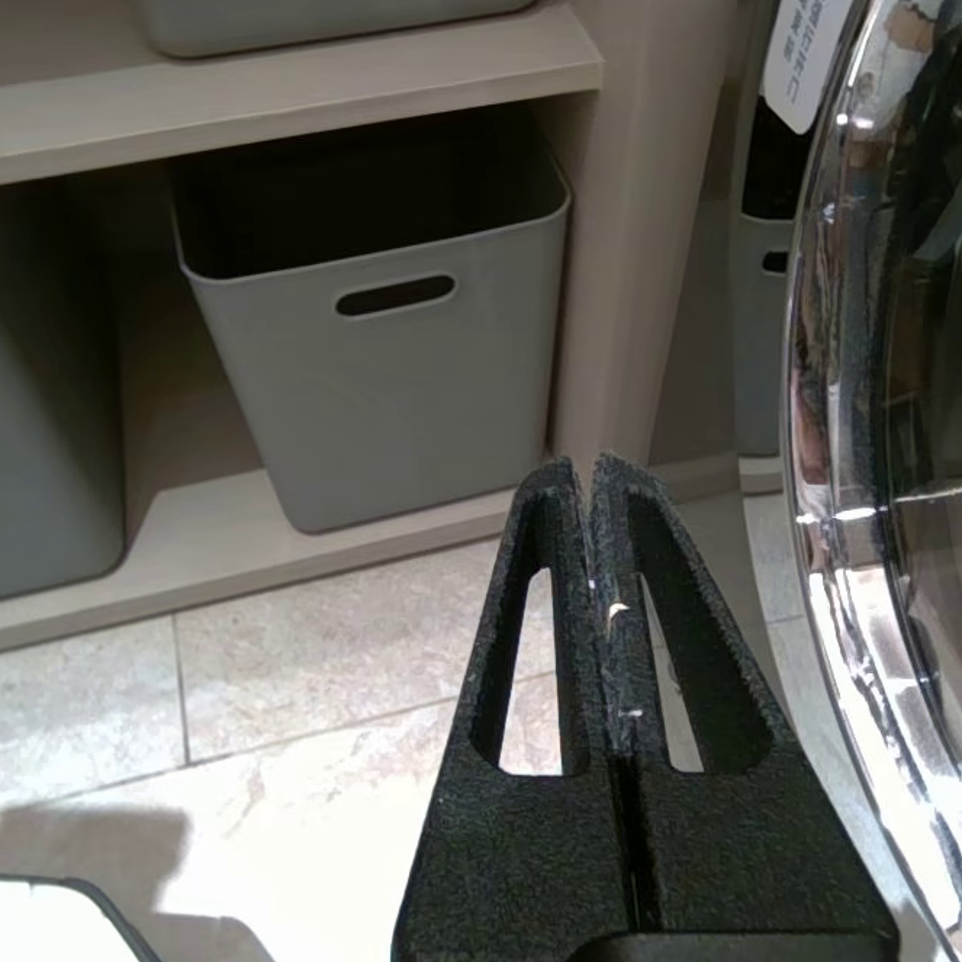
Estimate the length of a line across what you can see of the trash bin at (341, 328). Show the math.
Actual size ~ 22.7 cm
Opposite edges: (218, 349), (557, 294)
Size in pixels = sqrt((557 - 218)**2 + (349 - 294)**2) = 343 px
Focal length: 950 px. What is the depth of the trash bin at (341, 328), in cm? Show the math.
Distance = focal length * actual size / size in pixels = 950 * 22.7 / 343 = 62.9 cm
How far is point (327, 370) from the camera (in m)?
0.639
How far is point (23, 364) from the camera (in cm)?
60.0
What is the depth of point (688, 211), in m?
0.534
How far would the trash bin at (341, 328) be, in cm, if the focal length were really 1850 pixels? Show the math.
Distance = focal length * actual size / size in pixels = 1850 * 22.7 / 343 = 122.4 cm
